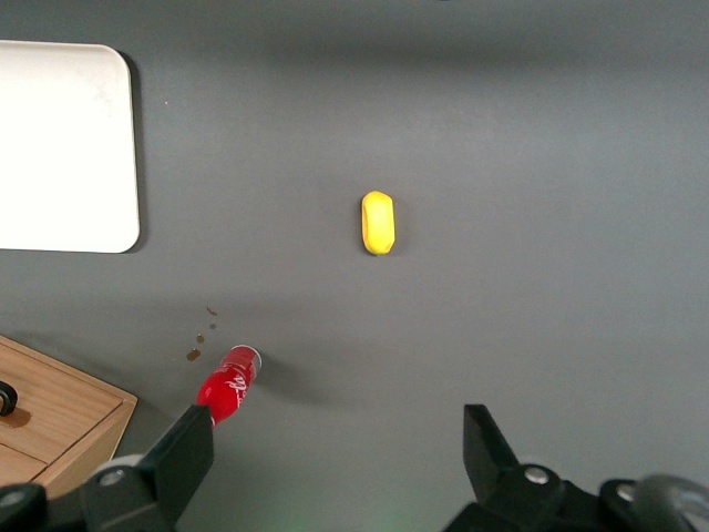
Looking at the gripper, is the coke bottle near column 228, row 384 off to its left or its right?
The answer is left.

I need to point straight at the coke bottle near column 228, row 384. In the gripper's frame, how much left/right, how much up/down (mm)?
The gripper should go 151 mm left and 135 mm down.

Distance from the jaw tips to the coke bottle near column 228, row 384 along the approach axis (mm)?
345 mm or so.

